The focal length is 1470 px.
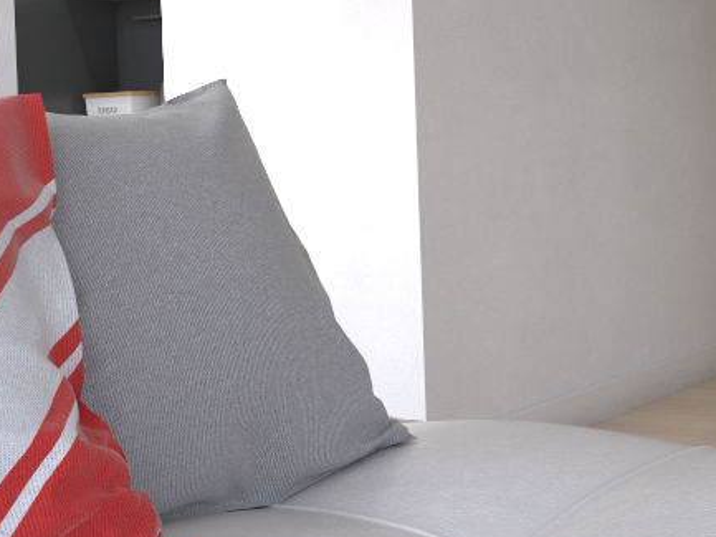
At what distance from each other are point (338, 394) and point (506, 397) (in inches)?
79.4

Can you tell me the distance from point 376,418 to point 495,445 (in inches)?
5.2

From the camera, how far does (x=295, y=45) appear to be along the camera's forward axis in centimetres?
338

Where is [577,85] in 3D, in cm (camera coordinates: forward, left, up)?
(376, -57, 48)

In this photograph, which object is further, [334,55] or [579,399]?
[579,399]

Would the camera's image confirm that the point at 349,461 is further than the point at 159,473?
Yes

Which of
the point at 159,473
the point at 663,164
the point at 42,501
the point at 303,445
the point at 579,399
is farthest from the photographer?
the point at 663,164

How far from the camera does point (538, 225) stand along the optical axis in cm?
362

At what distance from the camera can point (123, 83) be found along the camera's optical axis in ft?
23.4

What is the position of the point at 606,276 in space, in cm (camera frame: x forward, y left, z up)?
(390, -66, -2)

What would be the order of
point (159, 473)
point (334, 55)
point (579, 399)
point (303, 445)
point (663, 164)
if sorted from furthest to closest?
1. point (663, 164)
2. point (579, 399)
3. point (334, 55)
4. point (303, 445)
5. point (159, 473)

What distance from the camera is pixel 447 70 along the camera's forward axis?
10.8 ft

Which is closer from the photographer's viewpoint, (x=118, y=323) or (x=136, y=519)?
(x=136, y=519)

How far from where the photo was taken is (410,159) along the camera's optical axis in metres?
3.21

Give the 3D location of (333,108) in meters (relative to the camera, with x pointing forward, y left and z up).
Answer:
(3.33, 0.06, 0.36)

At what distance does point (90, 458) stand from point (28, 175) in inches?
12.0

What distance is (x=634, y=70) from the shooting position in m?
4.01

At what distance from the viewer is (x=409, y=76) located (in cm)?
319

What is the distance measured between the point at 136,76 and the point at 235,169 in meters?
5.67

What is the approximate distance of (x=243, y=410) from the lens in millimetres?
1428

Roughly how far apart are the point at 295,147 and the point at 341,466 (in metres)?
1.91

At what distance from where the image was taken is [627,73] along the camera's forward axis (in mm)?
3978

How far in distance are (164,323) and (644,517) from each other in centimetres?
47
